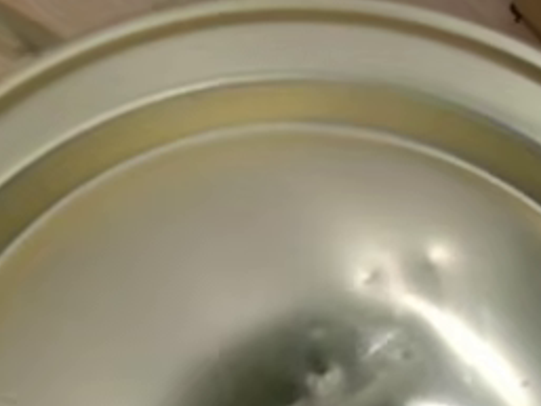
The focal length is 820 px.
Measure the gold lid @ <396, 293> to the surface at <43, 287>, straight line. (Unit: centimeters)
Best guess: 6.3 cm.

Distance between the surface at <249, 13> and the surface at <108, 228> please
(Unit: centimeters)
Close to 4.5 cm.

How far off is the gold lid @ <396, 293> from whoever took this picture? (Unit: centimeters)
I'd say 14.5 cm.

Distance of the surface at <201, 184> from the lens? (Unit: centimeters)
Looks like 15.0 cm.

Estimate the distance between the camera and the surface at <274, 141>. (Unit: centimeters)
About 14.9 cm.

